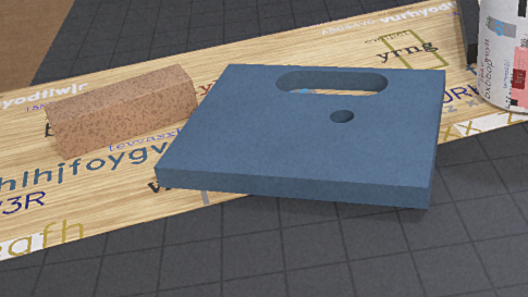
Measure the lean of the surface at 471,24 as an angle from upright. approximately 90 deg
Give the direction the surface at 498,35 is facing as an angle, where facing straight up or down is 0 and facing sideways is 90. approximately 90 deg
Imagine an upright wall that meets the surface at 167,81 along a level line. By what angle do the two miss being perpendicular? approximately 2 deg
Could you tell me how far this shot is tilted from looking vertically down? approximately 56 deg
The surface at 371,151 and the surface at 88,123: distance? approximately 20 cm
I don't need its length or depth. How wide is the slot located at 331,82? approximately 3 cm
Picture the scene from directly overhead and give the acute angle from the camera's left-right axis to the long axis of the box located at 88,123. approximately 25 deg
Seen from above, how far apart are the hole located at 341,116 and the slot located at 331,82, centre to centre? approximately 5 cm
